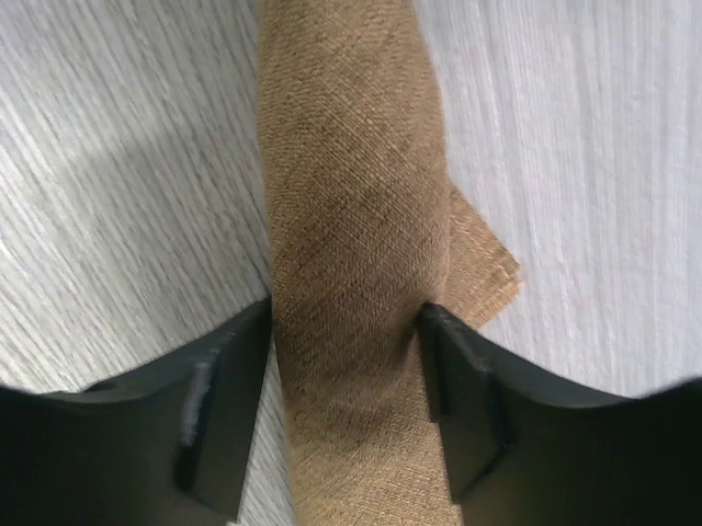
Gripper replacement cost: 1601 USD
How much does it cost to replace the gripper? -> 1601 USD
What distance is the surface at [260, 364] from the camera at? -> Roughly 0.131 metres.
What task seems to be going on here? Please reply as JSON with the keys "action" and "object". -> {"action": "gripping or handling", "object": "piece of fabric"}
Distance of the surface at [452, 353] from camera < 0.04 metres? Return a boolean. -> false
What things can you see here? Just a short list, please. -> Brown cloth, black gripper fingers, pale grey wood-grain surface
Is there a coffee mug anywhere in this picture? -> No, there is no coffee mug in view.
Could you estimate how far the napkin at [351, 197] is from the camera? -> The napkin at [351, 197] sits about 0.124 metres away.
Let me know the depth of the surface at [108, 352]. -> Approximately 0.136 metres.
